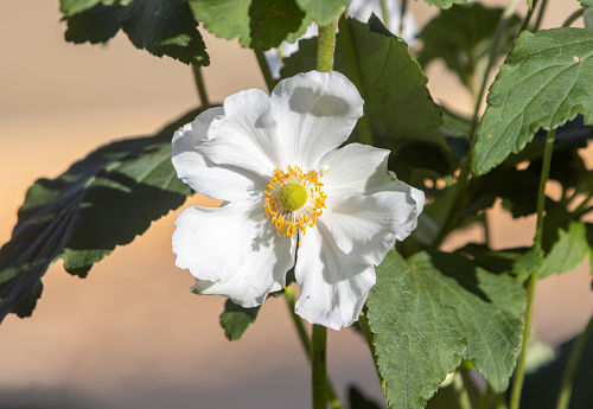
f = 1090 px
If I drew a straight line from the white petal seen at (218, 238) to the dark green leaf seen at (388, 96), how long would it be? Roughly is fine.
Approx. 8 cm
Before I do anything, I need to know how wide the yellow stamen ring is. Roughly is fine.
Approx. 2 cm
Am I right that the white petal seen at (218, 238) is wider than 1 cm? Yes or no?
Yes
depth from camera for the dark green leaf seen at (388, 96)
Roughly is fine.
Approx. 34 cm
